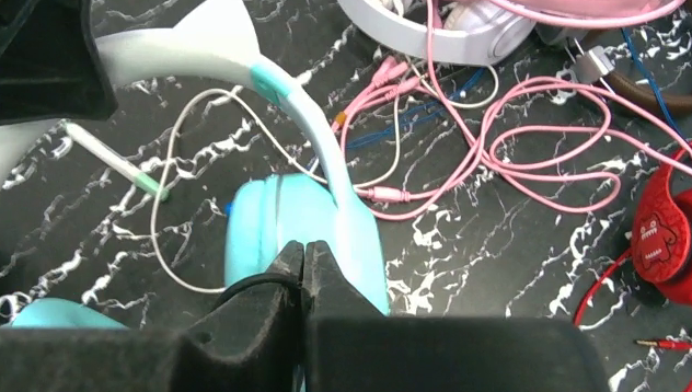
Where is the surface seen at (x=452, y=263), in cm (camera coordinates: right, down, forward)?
(8.9, 5.6, 40.1)

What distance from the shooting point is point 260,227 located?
0.580ft

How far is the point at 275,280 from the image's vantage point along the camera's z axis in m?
0.104

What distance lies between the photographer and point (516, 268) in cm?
40.0

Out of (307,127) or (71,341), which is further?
(307,127)

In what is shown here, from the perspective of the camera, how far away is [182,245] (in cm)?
40.6

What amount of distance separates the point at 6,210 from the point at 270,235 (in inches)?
14.62

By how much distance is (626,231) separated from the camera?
41.0cm

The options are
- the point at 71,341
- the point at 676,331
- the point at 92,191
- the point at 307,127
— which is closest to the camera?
the point at 71,341

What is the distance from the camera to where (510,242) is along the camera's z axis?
40.7 cm

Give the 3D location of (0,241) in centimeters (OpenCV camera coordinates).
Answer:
(-30.7, 4.0, 40.7)

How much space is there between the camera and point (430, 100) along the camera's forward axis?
1.482 feet

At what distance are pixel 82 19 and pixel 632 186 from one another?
0.435 m

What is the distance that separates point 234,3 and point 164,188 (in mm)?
234

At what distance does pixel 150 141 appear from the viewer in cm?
43.8

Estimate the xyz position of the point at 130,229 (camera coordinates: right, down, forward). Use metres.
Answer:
(-0.190, 0.029, 0.411)

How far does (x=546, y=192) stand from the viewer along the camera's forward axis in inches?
16.61

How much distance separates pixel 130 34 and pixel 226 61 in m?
0.046

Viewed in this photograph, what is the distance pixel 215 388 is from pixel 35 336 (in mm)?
16

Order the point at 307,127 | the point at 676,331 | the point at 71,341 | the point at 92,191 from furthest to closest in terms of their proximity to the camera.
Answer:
the point at 92,191 > the point at 676,331 > the point at 307,127 > the point at 71,341

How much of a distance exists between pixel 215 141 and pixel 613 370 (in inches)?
15.13

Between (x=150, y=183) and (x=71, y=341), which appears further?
(x=150, y=183)

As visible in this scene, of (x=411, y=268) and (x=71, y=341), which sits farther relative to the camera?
(x=411, y=268)
